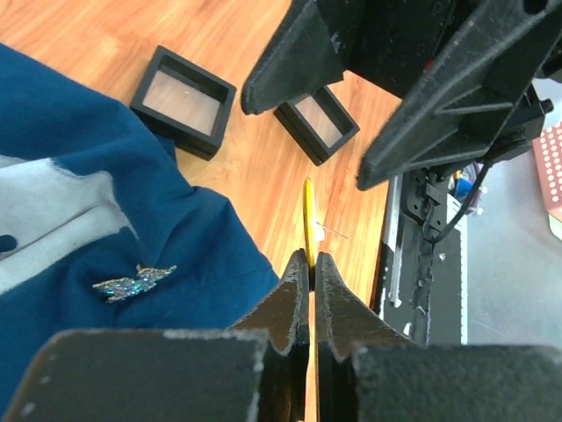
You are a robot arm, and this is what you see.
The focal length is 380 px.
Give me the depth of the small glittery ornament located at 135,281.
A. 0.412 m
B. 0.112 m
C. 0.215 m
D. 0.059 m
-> C. 0.215 m
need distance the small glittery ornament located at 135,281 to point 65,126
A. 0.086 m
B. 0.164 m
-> A. 0.086 m
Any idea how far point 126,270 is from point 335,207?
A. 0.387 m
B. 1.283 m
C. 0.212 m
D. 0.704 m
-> C. 0.212 m
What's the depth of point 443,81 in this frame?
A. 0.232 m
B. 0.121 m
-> B. 0.121 m
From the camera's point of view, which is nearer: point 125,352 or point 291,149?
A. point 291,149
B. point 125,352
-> B. point 125,352
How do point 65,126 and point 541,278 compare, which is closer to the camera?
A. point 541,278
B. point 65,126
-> B. point 65,126
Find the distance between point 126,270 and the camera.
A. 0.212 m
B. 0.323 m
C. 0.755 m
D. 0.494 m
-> A. 0.212 m
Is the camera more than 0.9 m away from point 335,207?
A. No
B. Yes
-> A. No
